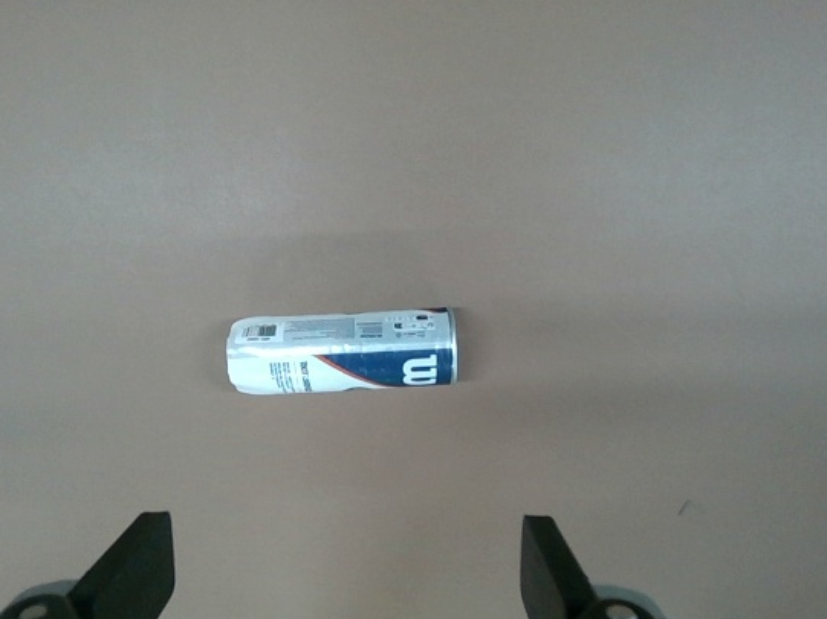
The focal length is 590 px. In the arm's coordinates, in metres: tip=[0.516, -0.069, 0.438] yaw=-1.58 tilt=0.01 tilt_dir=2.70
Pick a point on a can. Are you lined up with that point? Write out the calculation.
Can: pixel (401, 349)
Spot straight below the gripper: (375, 354)
Gap right in the image ≈ 0.023 m
Gap up in the image ≈ 0.004 m
Image right, in the arm's axes = (cos(yaw), sin(yaw)) = (cos(-1.58), sin(-1.58)) = (-0.009, -1.000)
Image up, in the arm's axes = (-sin(yaw), cos(yaw)) = (1.000, -0.009)
Move = gap right × image right + gap up × image up = 0.023 × (-0.009, -1.000) + 0.004 × (1.000, -0.009) = (0.004, -0.023) m
Goal = tip + move = (0.516, -0.069) + (0.004, -0.023) = (0.520, -0.092) m
Distance to move = √(0.004² + (-0.023)²) = 0.023 m
Lined up (within 0.02 m)? 0.023 ≥ 0.02, so no
